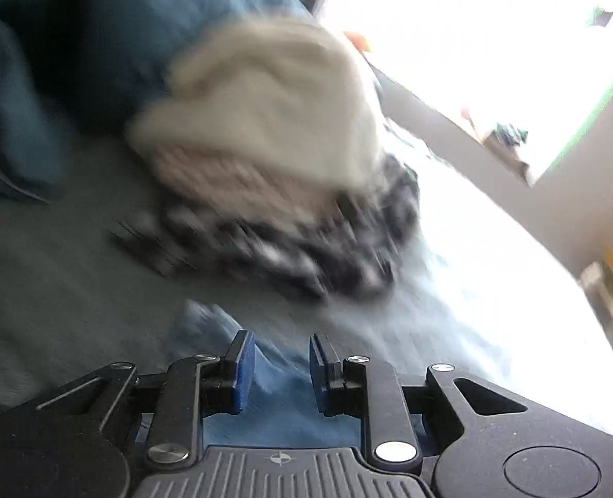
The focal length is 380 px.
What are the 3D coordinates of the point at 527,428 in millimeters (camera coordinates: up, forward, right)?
(-36, 63, 46)

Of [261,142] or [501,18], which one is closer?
[261,142]

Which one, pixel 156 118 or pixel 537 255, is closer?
pixel 156 118

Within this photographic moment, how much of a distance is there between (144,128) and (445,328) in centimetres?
45.3

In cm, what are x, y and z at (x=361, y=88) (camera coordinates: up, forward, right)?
(21.0, 47.4, 7.5)

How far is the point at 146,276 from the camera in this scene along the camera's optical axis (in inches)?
12.00

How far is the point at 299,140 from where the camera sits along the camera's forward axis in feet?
1.397

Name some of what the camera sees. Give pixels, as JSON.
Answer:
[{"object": "window", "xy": [486, 16]}]

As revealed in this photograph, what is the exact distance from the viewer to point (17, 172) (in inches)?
10.01

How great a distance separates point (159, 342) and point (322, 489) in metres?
0.243

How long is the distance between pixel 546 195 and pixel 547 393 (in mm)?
1690

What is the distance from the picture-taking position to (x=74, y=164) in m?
0.330

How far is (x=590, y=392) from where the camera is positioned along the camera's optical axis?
2.045ft

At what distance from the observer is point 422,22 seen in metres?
2.060

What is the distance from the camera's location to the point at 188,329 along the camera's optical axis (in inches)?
10.74

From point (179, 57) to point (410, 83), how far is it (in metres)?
1.802

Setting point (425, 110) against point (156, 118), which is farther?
point (425, 110)

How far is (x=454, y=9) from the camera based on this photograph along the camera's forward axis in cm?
196.1
